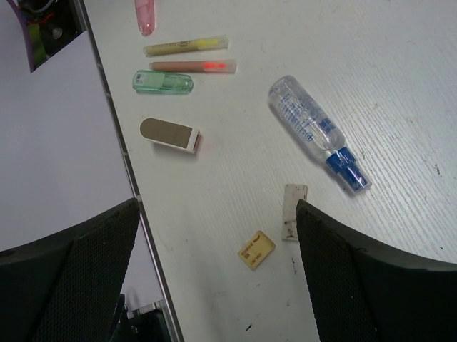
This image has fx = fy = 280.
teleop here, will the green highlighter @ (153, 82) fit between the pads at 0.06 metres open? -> yes
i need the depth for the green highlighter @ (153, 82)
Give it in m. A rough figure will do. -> The green highlighter @ (153, 82) sits about 0.35 metres away.
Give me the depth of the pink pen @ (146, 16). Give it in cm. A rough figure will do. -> It's roughly 38 centimetres from the lens.
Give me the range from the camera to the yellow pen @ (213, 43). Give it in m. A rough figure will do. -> The camera is 0.34 metres from the yellow pen @ (213, 43).
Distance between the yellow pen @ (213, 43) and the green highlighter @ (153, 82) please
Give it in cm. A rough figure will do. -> Close to 9 centimetres.
